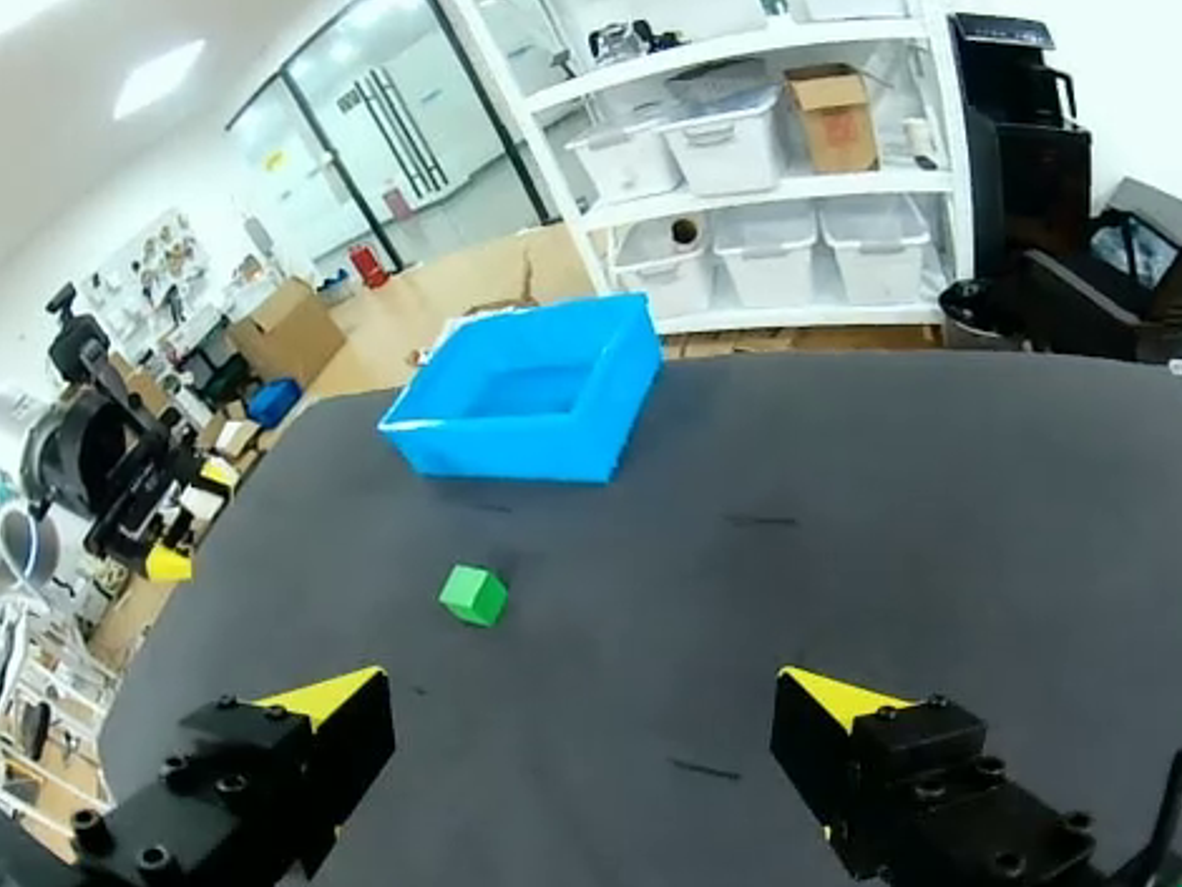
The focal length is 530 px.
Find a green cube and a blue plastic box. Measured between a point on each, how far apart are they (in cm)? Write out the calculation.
Green cube: pixel (474, 594), depth ≈ 34.5 cm
Blue plastic box: pixel (536, 393), depth ≈ 53.0 cm
Difference in the image plane ≈ 16.9 cm
Depth difference = 53.0 - 34.5 = 18.5 cm
Total distance = √(difference in the image plane² + depth difference²) = √(16.9² + 18.5²) = 25.1 cm
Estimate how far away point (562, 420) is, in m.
0.361
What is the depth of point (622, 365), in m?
0.407
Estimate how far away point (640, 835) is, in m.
0.231
